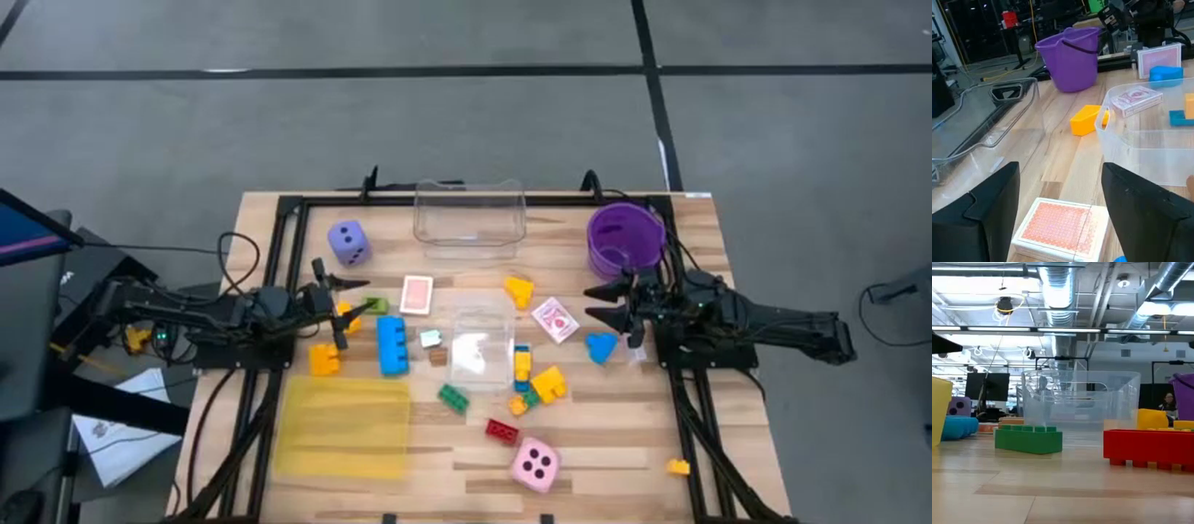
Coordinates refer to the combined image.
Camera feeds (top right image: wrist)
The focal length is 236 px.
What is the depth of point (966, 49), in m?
5.107
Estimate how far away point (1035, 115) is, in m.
0.568
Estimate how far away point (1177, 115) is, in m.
0.383
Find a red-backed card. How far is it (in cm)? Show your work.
Location: (1058, 227)
Edges: (1019, 226), (1104, 238)
Span in pixels = √((1104 - 1019)² + (238 - 226)²) = 86 px
Real span ≈ 9.3 cm
Depth = focal length · real span / span in pixels = 236 · 9.3 / 86 = 25.5 cm
